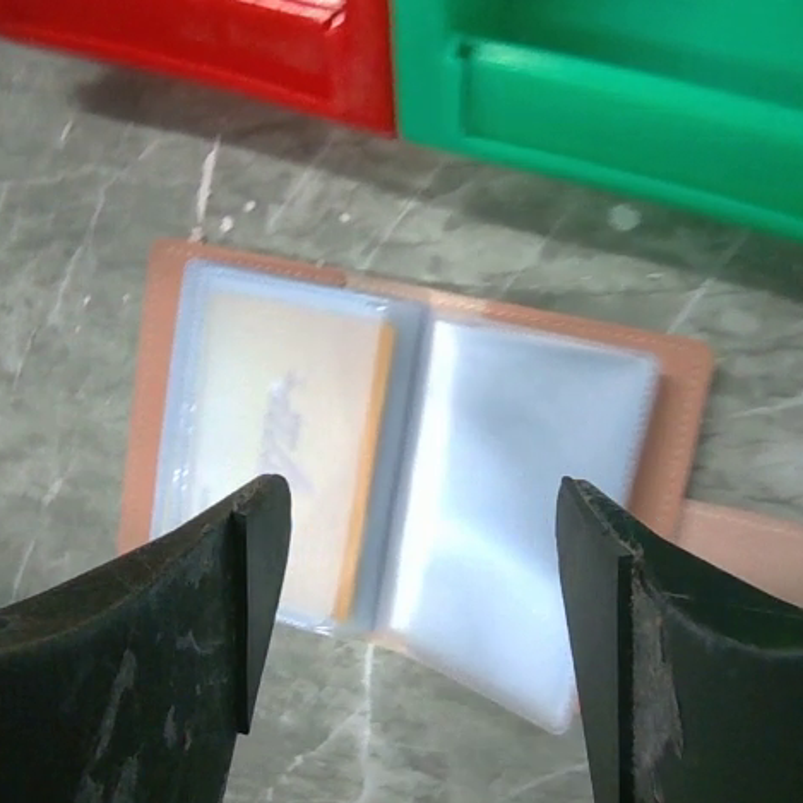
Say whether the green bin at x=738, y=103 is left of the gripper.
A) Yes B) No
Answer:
B) No
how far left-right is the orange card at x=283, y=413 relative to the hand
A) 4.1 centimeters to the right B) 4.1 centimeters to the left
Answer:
B) 4.1 centimeters to the left
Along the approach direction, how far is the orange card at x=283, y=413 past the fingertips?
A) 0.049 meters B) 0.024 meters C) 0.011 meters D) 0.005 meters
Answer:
A) 0.049 meters
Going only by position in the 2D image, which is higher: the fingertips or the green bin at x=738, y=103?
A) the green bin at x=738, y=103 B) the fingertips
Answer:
A) the green bin at x=738, y=103
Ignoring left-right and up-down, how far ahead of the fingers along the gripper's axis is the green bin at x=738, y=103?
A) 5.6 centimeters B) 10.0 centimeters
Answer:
A) 5.6 centimeters
